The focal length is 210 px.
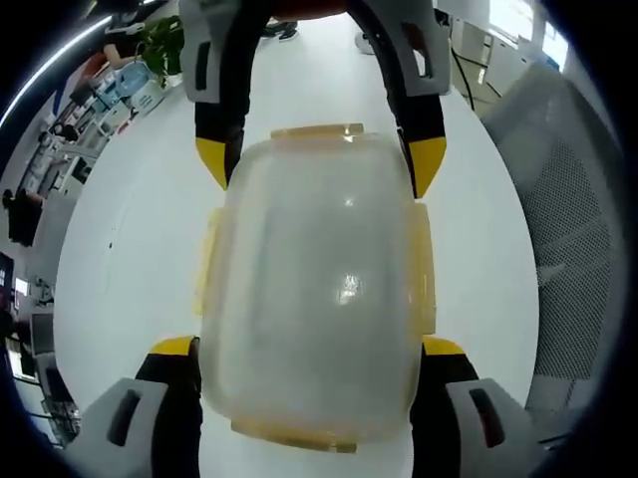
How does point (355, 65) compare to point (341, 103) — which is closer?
point (341, 103)

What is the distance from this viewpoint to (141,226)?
0.750 ft

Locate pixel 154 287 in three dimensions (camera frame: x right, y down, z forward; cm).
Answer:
(-18.7, 5.4, 18.9)

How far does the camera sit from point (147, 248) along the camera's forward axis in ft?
0.69

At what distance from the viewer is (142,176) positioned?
0.28 m

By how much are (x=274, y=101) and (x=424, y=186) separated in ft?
0.88

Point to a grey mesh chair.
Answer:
[563, 219]

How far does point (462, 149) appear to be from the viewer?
0.608ft

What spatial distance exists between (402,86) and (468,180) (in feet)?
0.52

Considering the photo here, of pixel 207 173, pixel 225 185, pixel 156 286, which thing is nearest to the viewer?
pixel 225 185

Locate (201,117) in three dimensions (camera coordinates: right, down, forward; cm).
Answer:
(-6.4, -7.0, 9.2)

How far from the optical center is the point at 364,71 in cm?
27.1

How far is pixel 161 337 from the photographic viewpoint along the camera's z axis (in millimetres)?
166

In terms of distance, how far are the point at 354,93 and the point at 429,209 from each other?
0.672 feet

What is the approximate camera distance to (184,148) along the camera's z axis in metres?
0.27

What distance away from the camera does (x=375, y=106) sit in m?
0.23

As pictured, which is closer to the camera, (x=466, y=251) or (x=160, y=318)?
(x=466, y=251)
